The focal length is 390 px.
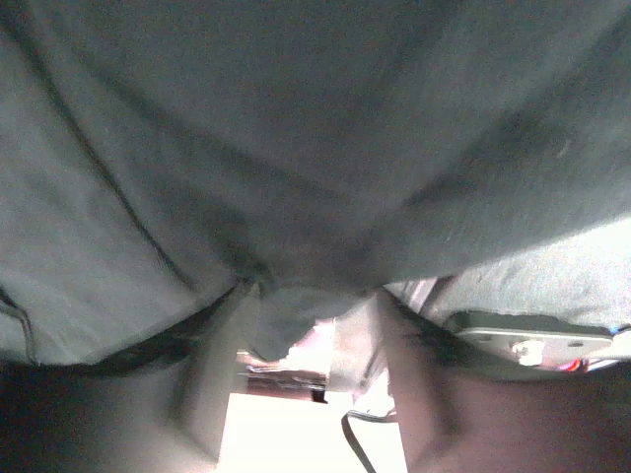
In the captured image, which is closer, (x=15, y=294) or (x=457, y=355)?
(x=457, y=355)

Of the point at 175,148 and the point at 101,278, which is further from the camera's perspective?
the point at 101,278

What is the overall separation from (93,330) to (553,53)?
0.241 m

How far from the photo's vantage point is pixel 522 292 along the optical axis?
0.480 feet

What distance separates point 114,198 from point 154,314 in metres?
0.090

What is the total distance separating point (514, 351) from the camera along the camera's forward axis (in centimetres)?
20.1

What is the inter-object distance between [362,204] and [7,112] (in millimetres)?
94

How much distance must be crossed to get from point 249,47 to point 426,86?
0.117ft

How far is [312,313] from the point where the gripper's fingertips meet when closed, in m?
0.031

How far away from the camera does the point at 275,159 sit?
0.098m

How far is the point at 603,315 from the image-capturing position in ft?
0.511

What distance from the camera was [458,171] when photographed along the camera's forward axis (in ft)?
0.315

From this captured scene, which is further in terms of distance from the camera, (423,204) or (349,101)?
(423,204)

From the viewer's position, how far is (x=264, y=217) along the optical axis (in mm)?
120

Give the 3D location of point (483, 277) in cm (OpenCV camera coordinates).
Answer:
(6.0, 1.3, 13.8)

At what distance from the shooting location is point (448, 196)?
0.337ft

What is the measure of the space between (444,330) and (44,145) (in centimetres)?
11.6

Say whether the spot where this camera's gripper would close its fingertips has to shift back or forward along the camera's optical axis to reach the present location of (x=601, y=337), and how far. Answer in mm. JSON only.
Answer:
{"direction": "forward", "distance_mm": 23}

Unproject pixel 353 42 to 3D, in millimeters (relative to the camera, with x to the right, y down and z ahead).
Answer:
(7, -36, 70)

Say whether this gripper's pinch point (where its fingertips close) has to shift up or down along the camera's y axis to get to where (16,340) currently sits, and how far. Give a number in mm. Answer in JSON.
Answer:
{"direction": "down", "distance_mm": 40}

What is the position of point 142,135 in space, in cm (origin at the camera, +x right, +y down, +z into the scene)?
(-4.5, -2.7, 9.8)

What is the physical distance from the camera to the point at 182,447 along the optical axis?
6.8 cm

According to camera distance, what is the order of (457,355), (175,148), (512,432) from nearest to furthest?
(512,432)
(457,355)
(175,148)

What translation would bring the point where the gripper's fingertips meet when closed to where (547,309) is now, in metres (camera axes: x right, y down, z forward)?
(0.100, 0.010, 0.013)

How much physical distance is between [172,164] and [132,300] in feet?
0.336

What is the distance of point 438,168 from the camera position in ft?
0.314

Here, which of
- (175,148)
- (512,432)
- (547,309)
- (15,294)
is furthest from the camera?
(15,294)
